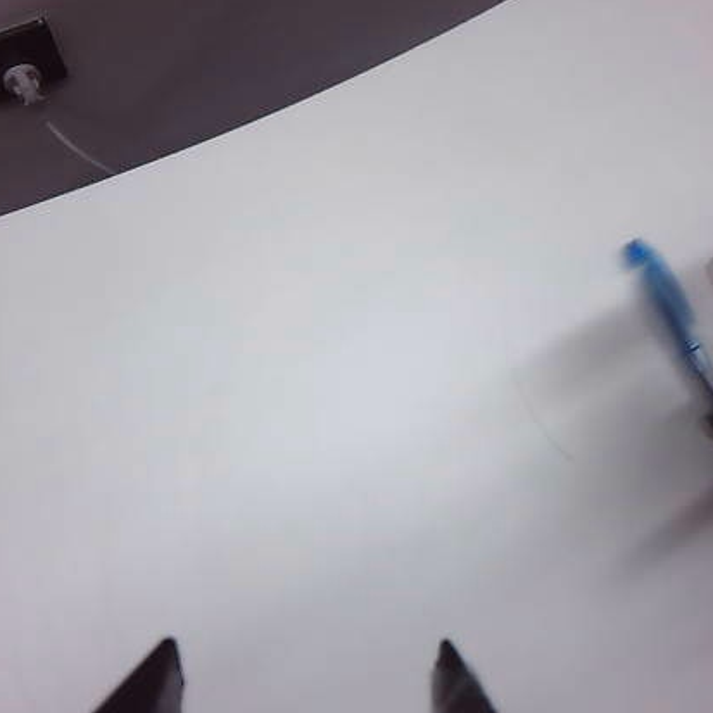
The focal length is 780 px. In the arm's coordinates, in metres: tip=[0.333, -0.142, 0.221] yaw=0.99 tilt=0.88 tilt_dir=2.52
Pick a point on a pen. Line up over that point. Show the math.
Pen: at (670, 321)
Going straight down, the gripper lands at: (327, 664)
Error right in the image ≈ 0.171 m
Error up in the image ≈ 0.171 m
Image right, in the arm's axes = (cos(yaw), sin(yaw)) = (cos(0.99), sin(0.99)) = (0.549, 0.836)
Image up, in the arm's axes = (-sin(yaw), cos(yaw)) = (-0.836, 0.549)
Move = error right × image right + error up × image up = 0.171 × (0.549, 0.836) + 0.171 × (-0.836, 0.549) = (-0.049, 0.237) m
Target = tip + move = (0.333, -0.142) + (-0.049, 0.237) = (0.284, 0.095) m
Distance to move = √((-0.049)² + 0.237²) = 0.242 m
Lined up before moving (within 0.02 m)? 0.242 ≥ 0.02, so no
